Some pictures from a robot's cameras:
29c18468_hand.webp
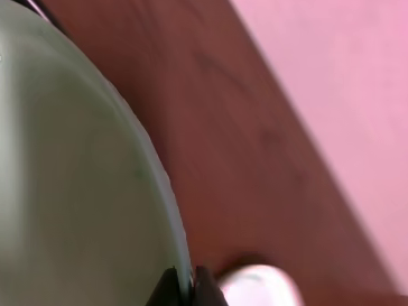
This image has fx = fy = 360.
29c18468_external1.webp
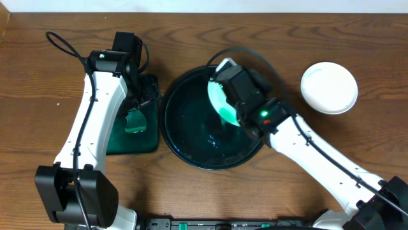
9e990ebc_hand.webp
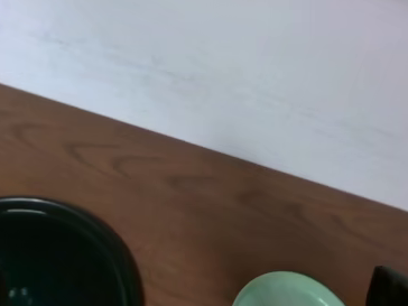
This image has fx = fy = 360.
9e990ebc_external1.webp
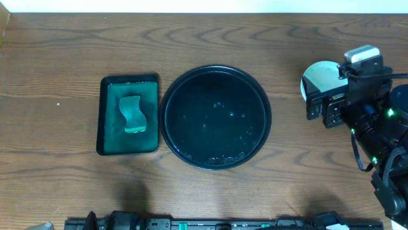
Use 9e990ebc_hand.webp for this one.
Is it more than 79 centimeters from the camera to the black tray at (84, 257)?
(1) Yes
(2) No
2
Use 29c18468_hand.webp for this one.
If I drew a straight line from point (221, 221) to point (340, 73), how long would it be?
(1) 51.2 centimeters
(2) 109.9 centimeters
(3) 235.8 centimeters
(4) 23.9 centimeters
4
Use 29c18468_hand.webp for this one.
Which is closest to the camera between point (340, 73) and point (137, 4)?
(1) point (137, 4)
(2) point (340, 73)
1
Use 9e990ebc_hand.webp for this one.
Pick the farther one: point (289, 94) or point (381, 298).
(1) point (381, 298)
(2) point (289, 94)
2
